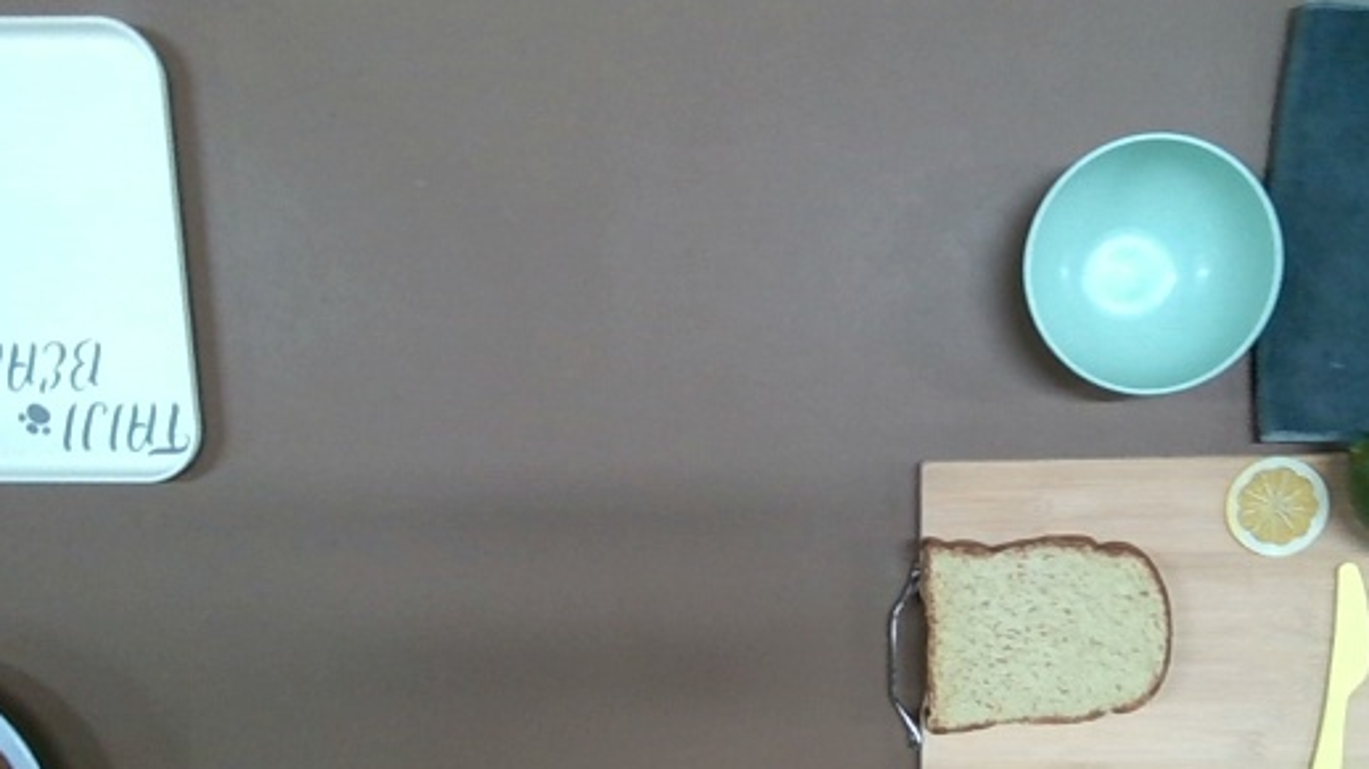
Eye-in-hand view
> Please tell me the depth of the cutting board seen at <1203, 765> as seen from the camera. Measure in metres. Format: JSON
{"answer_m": 0.618}
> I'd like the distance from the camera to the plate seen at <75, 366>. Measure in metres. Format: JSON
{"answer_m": 0.613}
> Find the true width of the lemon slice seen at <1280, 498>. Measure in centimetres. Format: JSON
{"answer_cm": 5.8}
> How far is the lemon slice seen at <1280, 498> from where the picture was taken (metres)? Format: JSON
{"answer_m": 0.588}
